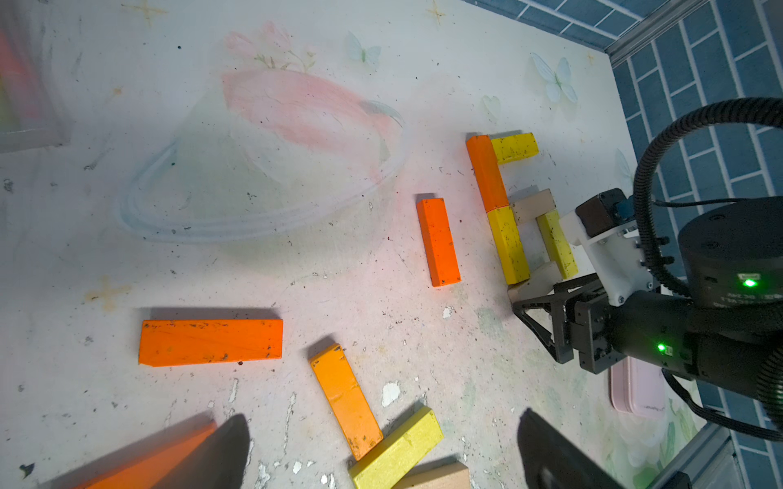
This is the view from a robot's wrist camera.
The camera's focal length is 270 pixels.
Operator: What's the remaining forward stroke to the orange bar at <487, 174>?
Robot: Approx. 282mm.
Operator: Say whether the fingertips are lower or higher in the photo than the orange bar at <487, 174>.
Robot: The fingertips are lower in the photo.
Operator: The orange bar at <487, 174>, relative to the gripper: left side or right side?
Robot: Hmm, right.
